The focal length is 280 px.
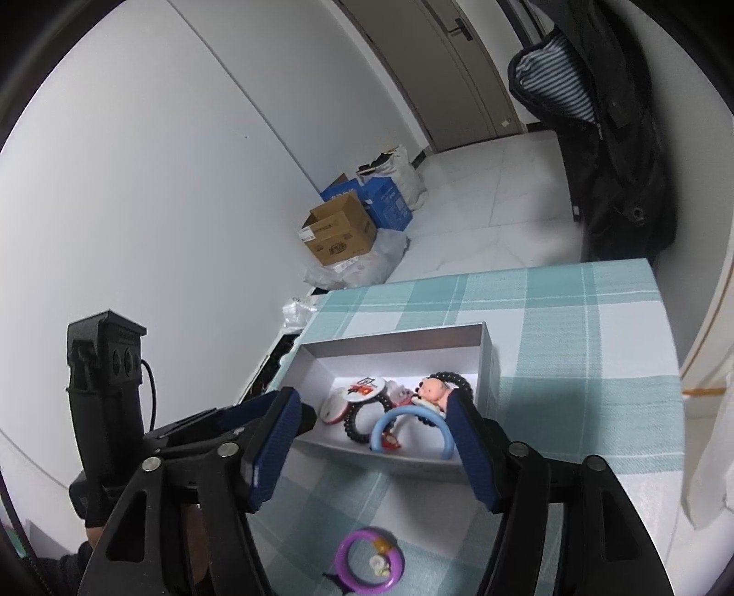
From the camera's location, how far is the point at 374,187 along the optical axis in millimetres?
1292

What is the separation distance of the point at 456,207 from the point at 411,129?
133.7 cm

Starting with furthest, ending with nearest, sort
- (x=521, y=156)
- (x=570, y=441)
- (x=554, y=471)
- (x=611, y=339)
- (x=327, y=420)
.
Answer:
(x=521, y=156)
(x=327, y=420)
(x=611, y=339)
(x=570, y=441)
(x=554, y=471)

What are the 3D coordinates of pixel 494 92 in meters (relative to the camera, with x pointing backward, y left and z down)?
(-1.536, -0.938, -1.773)

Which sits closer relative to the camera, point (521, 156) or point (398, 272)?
point (398, 272)

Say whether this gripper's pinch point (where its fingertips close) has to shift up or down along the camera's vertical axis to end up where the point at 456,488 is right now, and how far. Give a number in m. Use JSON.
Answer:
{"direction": "down", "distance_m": 0.084}

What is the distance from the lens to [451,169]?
69.01 inches

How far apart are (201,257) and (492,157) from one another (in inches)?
72.39

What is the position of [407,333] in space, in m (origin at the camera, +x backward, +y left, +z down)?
(-0.215, -0.025, 0.011)

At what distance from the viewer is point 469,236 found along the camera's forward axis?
111.8 cm

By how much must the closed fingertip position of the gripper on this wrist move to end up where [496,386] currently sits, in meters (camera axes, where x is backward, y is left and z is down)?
(-0.063, -0.089, 0.014)

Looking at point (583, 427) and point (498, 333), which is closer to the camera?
point (583, 427)

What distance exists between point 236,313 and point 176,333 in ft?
0.861

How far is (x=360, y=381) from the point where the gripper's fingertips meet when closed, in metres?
0.156

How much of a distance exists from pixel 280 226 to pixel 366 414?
1.126 metres

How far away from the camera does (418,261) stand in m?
1.186

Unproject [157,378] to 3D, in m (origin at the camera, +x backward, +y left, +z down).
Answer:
(-0.767, 0.772, 0.211)

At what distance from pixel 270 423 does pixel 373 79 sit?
8.374 feet

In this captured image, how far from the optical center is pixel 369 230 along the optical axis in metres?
1.200

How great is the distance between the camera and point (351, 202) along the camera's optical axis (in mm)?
1112

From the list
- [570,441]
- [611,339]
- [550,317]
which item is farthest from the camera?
[550,317]

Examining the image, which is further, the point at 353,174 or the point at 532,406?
the point at 353,174

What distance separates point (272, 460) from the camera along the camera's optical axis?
0.241 ft

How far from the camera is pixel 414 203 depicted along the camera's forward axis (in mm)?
1544

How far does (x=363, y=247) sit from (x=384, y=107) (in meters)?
1.534

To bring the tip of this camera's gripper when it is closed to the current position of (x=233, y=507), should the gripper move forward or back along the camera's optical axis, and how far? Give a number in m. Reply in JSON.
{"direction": "back", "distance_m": 0.080}

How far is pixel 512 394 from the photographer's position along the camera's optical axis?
0.197 metres
